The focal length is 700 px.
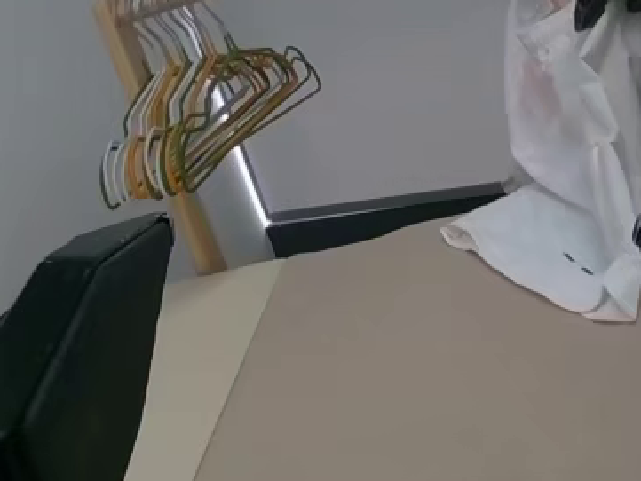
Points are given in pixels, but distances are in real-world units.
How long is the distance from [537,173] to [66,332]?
64.2 cm

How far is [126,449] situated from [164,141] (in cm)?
63.0

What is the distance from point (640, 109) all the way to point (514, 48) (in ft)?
0.459

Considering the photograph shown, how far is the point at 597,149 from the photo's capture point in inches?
22.01

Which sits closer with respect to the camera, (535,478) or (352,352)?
(535,478)

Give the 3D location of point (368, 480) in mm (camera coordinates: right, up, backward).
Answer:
(28, -142, -419)

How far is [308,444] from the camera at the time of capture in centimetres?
46.8

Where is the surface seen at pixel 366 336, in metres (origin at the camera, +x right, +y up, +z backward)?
(0.037, -0.078, -0.571)

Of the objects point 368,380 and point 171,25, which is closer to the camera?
point 368,380

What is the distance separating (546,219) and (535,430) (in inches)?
11.03

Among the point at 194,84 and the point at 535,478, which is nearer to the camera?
the point at 535,478

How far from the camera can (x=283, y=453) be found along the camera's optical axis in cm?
46.9

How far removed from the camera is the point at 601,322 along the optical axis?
0.483 metres

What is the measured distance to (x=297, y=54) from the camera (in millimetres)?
874

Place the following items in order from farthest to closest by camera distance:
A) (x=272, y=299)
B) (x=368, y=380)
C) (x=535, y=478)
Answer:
(x=272, y=299)
(x=368, y=380)
(x=535, y=478)

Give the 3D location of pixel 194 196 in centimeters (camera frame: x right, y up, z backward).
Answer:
(-14.7, 5.2, -81.5)

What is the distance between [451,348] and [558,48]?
10.64 inches

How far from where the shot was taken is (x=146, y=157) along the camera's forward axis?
26.62 inches

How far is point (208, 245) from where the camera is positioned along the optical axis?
0.830 m

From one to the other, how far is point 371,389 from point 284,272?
0.866 feet

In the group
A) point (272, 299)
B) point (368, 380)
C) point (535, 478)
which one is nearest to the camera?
point (535, 478)

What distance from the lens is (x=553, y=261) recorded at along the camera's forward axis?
0.573 metres

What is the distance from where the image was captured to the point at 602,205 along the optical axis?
1.841ft
